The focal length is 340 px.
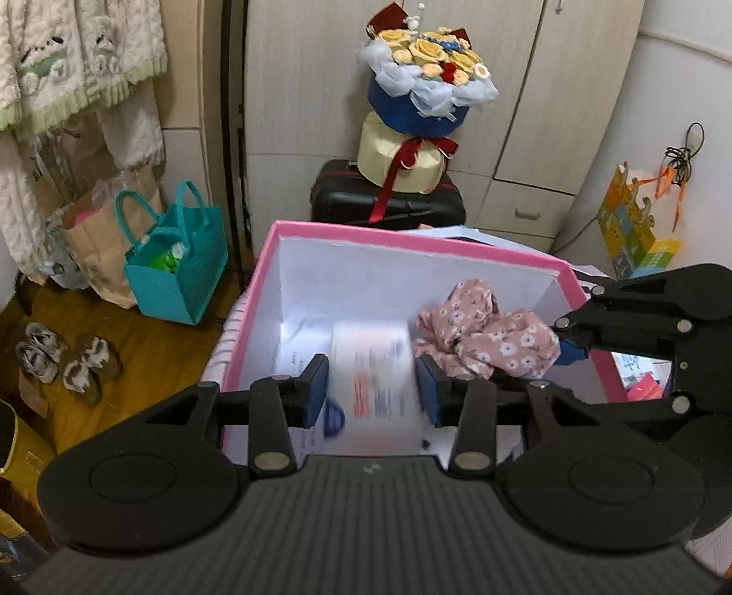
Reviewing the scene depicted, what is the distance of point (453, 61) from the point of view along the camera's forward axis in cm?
49.5

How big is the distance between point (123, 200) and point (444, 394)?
942 mm

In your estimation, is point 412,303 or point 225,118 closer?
point 412,303

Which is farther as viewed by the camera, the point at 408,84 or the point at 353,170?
the point at 353,170

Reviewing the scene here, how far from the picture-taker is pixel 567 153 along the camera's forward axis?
868 millimetres

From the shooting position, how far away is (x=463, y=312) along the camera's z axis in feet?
0.519

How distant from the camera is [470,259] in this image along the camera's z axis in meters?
0.215

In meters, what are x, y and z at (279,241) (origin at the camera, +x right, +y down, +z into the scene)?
(-0.055, -0.025, 0.205)

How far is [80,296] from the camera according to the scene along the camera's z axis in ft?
3.108

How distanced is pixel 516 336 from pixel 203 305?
0.869 metres

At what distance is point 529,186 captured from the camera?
95.4 centimetres

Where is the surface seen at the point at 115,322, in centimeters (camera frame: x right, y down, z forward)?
(-87.2, 13.7, 93.5)

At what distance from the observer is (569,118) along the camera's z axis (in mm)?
783

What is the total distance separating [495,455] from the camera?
0.061m

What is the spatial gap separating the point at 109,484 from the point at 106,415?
3.457 ft

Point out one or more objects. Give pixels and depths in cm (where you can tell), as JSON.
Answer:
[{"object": "bouquet", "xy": [426, 78], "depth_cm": 49.0}, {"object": "pink-rimmed box", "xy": [412, 239], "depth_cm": 20.8}, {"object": "white printed pack", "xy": [371, 362]}, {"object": "black suitcase", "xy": [389, 197], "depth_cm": 71.3}, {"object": "teal bag", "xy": [179, 270], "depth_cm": 68.8}]

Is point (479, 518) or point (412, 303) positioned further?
point (412, 303)

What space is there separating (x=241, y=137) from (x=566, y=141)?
3.090 ft
